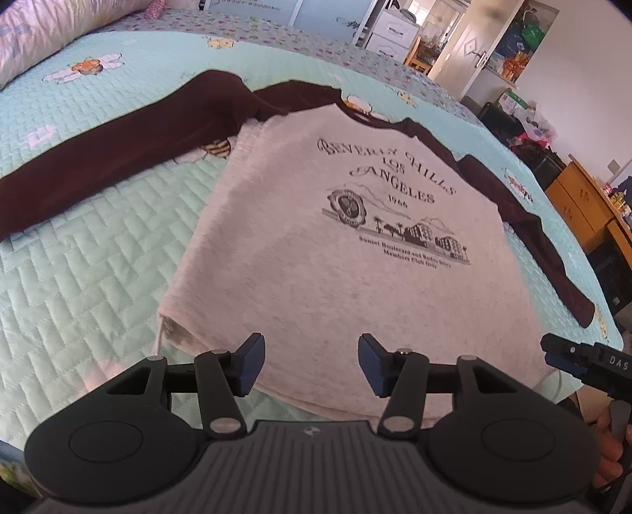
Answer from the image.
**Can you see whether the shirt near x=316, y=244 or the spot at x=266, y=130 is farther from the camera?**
The spot at x=266, y=130 is the farther one.

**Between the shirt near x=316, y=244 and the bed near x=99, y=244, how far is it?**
Best guess: 18.4 centimetres.

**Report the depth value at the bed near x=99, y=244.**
18.9 centimetres.

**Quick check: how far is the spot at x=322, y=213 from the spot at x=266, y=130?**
That's roughly 13.0 centimetres.

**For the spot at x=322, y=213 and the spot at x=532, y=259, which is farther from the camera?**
The spot at x=532, y=259, by depth.

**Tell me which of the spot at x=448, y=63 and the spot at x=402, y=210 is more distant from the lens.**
It's the spot at x=448, y=63.

